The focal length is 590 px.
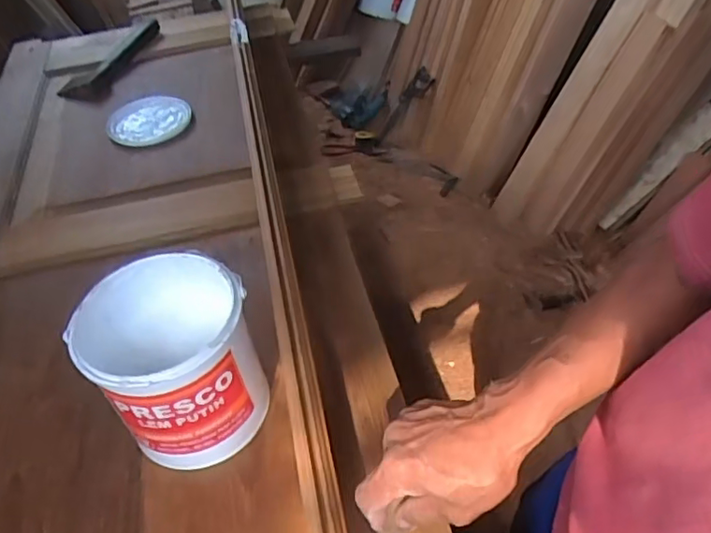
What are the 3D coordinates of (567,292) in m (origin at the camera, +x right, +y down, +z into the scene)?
(0.614, 0.075, 1.703)

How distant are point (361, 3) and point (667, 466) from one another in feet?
7.41

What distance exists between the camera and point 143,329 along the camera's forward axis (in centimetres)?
67.7

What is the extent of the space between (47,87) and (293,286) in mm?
985

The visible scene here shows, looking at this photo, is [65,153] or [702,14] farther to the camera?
[702,14]

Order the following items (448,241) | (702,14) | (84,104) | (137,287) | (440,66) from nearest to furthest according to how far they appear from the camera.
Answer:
(137,287)
(84,104)
(702,14)
(448,241)
(440,66)

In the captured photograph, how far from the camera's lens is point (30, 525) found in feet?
2.19

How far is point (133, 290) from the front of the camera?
0.67 m

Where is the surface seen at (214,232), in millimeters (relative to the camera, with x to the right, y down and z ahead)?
(-241, -59, 1008)

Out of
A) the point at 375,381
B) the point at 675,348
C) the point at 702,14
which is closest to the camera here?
the point at 675,348

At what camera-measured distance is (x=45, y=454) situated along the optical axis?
716mm

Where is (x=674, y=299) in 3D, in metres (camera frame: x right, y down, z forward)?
(0.227, 0.024, 0.419)

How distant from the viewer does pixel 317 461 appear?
564mm

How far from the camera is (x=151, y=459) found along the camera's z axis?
0.70 meters

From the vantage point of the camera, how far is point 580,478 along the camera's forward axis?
448 millimetres

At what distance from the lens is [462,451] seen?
0.42 m

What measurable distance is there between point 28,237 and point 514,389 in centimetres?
88.9

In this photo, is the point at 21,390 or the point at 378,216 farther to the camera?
the point at 378,216

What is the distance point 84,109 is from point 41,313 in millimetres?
553

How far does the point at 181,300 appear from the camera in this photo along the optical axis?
685 mm

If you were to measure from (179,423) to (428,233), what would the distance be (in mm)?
1382

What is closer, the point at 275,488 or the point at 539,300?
the point at 275,488

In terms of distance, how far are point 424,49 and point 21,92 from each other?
4.601 ft
